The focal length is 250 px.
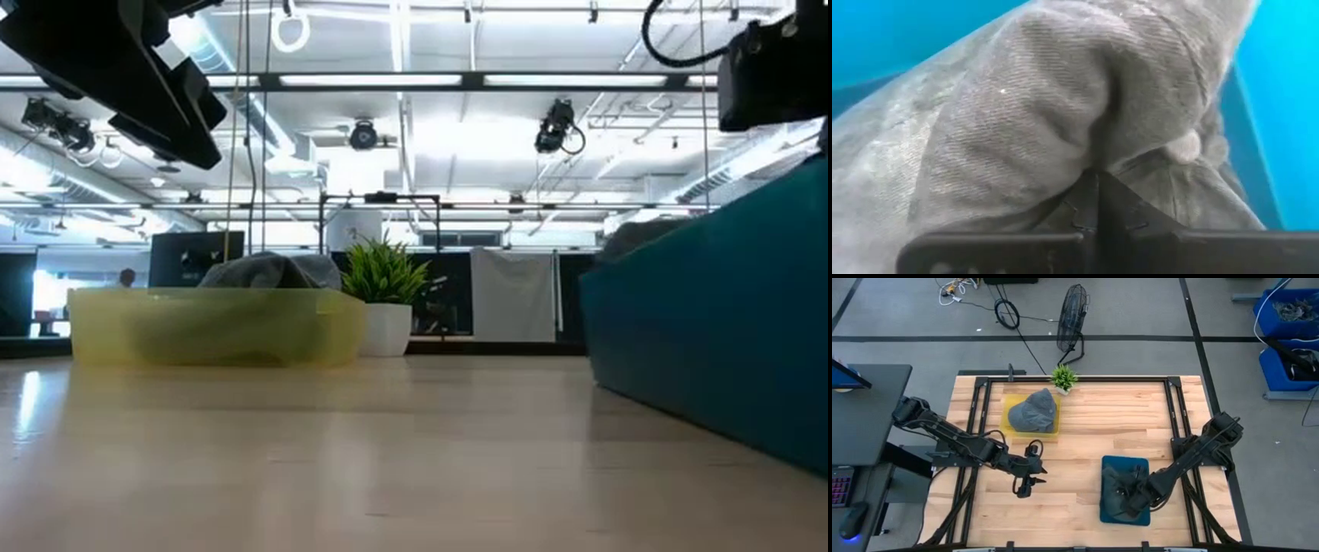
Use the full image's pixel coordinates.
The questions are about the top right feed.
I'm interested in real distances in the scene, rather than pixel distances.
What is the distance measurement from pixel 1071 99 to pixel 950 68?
0.06 metres

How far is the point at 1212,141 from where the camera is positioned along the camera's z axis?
147 millimetres

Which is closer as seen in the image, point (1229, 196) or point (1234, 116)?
point (1229, 196)

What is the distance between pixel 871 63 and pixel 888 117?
0.198 feet

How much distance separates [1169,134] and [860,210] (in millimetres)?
122

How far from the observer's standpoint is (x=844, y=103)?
0.14 metres

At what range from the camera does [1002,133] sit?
0.255 ft

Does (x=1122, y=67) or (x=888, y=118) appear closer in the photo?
(x=1122, y=67)

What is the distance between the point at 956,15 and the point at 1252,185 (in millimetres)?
211

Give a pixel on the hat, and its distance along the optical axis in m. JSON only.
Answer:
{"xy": [1060, 114], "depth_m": 0.082}

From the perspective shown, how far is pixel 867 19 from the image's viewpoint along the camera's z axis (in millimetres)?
136

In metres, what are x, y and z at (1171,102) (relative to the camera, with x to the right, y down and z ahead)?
(0.034, -0.012, 0.086)

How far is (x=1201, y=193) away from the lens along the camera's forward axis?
0.412 ft

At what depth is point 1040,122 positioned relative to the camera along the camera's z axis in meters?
0.08

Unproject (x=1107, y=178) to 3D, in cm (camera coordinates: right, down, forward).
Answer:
(1.3, 1.5, 9.5)

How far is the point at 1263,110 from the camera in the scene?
15.9 cm

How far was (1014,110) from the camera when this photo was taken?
0.254 feet

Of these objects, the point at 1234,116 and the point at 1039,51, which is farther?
the point at 1234,116
